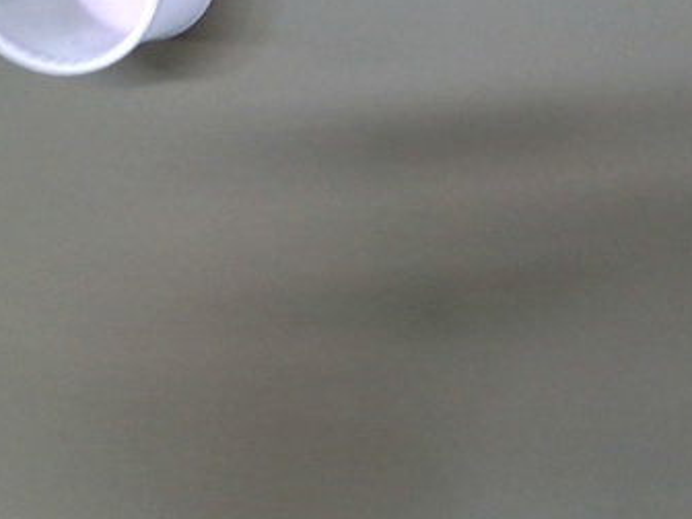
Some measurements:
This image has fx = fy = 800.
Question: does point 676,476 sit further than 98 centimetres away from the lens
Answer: No

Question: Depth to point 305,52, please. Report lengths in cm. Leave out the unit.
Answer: 41.6

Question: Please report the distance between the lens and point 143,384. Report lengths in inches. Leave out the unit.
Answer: 19.7

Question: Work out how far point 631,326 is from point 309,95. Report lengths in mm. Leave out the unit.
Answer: 222

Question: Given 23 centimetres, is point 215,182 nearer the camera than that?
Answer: No

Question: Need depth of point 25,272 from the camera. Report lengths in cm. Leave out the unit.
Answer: 48.2

